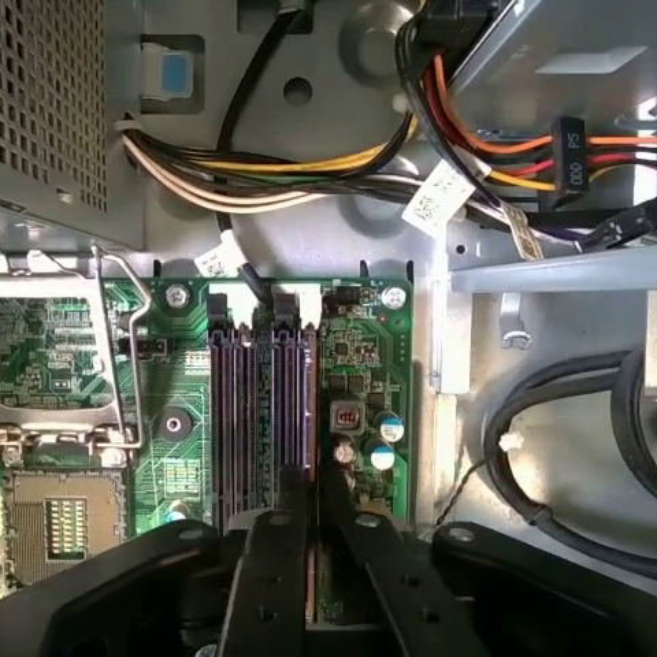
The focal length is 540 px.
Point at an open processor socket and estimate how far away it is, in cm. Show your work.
Position in the image: (62, 513)
Edge pixels: (11, 527), (123, 527)
Apparent size = 123 - 11 = 112 px
True size ≈ 3.9 cm
Depth = focal length · true size / apparent size = 540 · 3.9 / 112 = 18.8 cm
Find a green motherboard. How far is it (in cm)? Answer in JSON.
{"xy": [363, 344], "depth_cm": 18.2}
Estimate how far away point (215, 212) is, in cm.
18.1
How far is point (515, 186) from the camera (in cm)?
16.3
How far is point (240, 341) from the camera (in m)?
0.170
